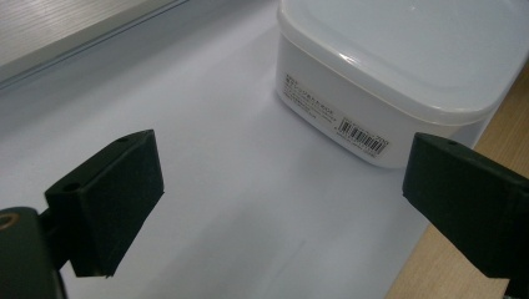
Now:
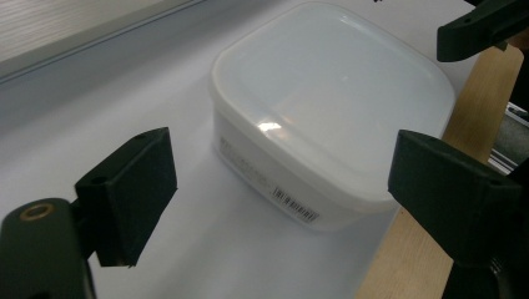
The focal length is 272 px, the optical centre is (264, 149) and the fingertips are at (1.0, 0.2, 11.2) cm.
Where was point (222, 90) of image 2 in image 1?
[293, 17]
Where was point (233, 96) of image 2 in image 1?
[304, 22]
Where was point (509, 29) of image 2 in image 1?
out of view
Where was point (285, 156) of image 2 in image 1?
[356, 74]
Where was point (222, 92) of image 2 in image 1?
[293, 19]
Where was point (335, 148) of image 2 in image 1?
[409, 65]
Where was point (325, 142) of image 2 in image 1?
[397, 60]
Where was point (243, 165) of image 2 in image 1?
[309, 101]
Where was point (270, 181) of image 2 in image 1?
[337, 112]
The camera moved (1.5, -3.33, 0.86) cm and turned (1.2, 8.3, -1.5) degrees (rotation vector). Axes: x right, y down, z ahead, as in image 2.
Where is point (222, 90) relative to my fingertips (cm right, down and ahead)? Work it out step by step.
Match in image 1: (293, 17)
Lens distortion: small
Corrected for the turn = (293, 17) rotated by (-1.2, -8.3, 1.5) degrees = (257, 25)
Disparity in y = 25 − 90 = -65 px
Pixels from centre = 25 − 149 = -124 px
Depth = (focal length × move down − pixels from centre × move ahead) ÷ disparity = (272 × (-3.33) − (-124) × 0.86) ÷ (-65) = (-905.76 − (-106.64)) ÷ (-65) = -799.12 ÷ (-65) = 12.3 cm
Right of the camera = (x − centre x) × depth ÷ focal length = (222 − 264) × 12.3 ÷ 272 = -1.9 cm
Down from the camera = (y − centre y) × depth ÷ focal length = (90 − 149) × 12.3 ÷ 272 = -2.7 cm
From the fingertips = (right, down, depth) − fingertips = (-1.9, -2.7, 12.3) − (1.0, 0.2, 11.2) = (-2.9, -2.9, 1.1) cm
Between the fingers? no
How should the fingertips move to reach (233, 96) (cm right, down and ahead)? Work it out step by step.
Match in image 1: (304, 22)
Lens distortion: small
Corrected for the turn = (304, 22) rotated by (-1.2, -8.3, 1.5) degrees = (267, 31)
Disparity in y = 31 − 96 = -65 px
Pixels from centre = 31 − 149 = -118 px
Depth = (focal length × move down − pixels from centre × move ahead) ÷ disparity = (272 × (-3.33) − (-118) × 0.86) ÷ (-65) = (-905.76 − (-101.48)) ÷ (-65) = -804.28 ÷ (-65) = 12.4 cm
Right of the camera = (x − centre x) × depth ÷ focal length = (233 − 264) × 12.4 ÷ 272 = -1.4 cm
Down from the camera = (y − centre y) × depth ÷ focal length = (96 − 149) × 12.4 ÷ 272 = -2.4 cm
From the fingertips = (right, down, depth) − fingertips = (-1.4, -2.4, 12.4) − (1.0, 0.2, 11.2) = (-2.4, -2.6, 1.2) cm
Between the fingers? no
